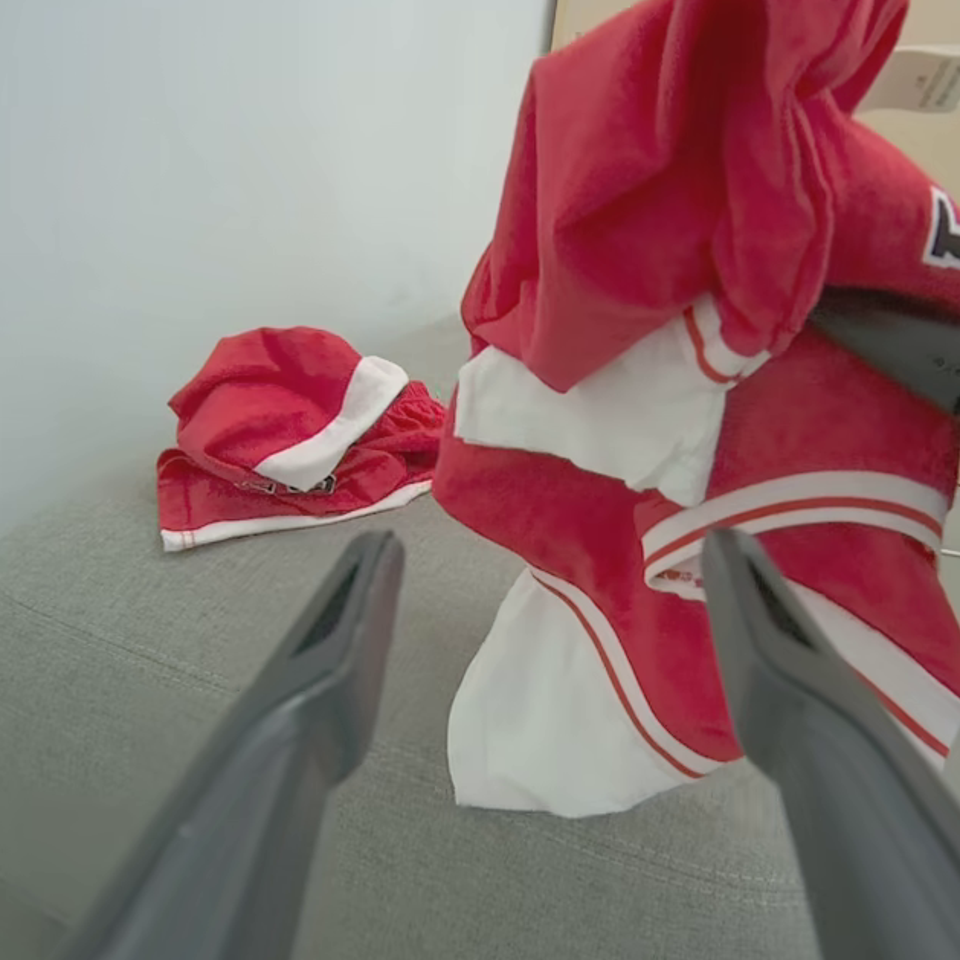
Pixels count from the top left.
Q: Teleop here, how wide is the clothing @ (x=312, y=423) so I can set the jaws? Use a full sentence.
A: Side to side, the width of the clothing @ (x=312, y=423) is about 0.116 metres.
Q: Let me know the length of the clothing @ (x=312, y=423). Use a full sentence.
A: The physical length of the clothing @ (x=312, y=423) comes to roughly 0.167 metres.
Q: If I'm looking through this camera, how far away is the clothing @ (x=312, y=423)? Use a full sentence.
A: Relative to the camera, the clothing @ (x=312, y=423) sits at a depth of 0.432 metres.
